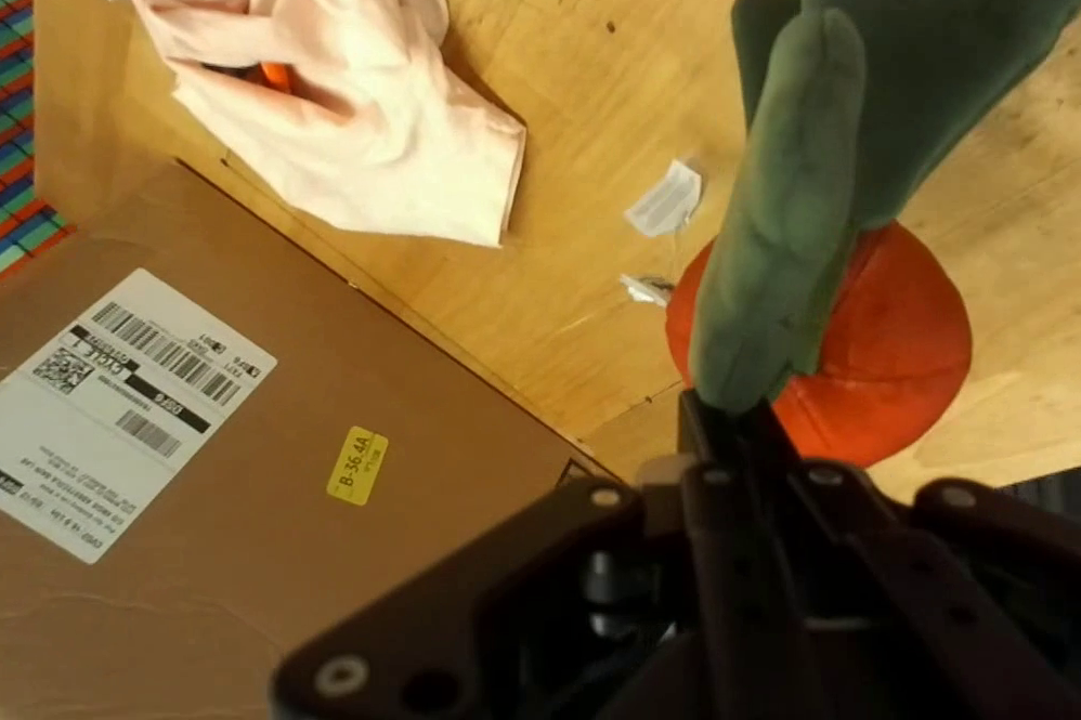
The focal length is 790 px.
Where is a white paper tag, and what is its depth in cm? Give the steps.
Pixel: (89, 426)
Edge pixels: (3, 510), (195, 304)
Size in pixels = √((195 - 3)² + (510 - 304)²) = 282 px
Physical size ≈ 15.0 cm
Depth = focal length × physical size / size in pixels = 790 × 15.0 / 282 = 42.0 cm
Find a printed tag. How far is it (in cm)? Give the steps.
Pixel: (364, 447)
Edge pixels: (344, 499), (371, 433)
Size in pixels = √((371 - 344)² + (499 - 433)²) = 71 px
Physical size ≈ 4.5 cm
Depth = focal length × physical size / size in pixels = 790 × 4.5 / 71 = 50.1 cm
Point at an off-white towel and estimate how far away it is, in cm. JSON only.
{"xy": [383, 147], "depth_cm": 39.0}
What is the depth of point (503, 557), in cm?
10.5
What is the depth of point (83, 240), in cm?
48.3
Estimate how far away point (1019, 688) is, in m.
0.075
